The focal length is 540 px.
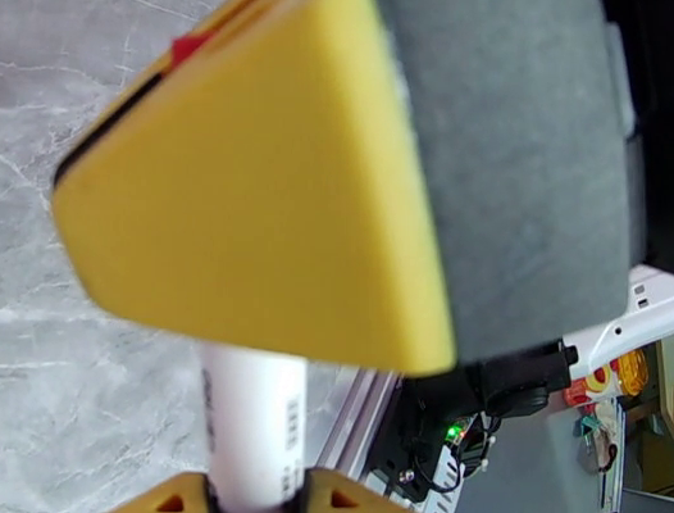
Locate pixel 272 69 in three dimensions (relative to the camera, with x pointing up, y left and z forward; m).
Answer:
(0.013, 0.004, 0.036)

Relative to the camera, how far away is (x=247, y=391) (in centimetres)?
7.1

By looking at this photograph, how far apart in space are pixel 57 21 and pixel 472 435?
51.6cm

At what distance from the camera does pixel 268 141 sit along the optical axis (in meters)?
0.038

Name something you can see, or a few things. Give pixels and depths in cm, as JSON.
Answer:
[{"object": "white pen", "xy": [255, 416], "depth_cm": 7.3}]

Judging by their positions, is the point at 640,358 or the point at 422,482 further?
the point at 640,358

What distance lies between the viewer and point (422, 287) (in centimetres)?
4.3

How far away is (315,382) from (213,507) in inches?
12.37

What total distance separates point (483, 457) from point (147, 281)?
50.1 centimetres

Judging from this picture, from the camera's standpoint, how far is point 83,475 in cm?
24.7

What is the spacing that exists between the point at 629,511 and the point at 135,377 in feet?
5.990

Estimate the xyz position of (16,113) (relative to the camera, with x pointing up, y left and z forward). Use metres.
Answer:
(0.093, 0.209, 0.298)

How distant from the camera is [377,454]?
1.287 ft

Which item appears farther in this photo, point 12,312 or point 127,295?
point 12,312

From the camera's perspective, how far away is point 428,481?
1.317 feet

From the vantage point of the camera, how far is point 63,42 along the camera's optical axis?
346mm

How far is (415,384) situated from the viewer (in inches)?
17.43

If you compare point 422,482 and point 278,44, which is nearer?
point 278,44
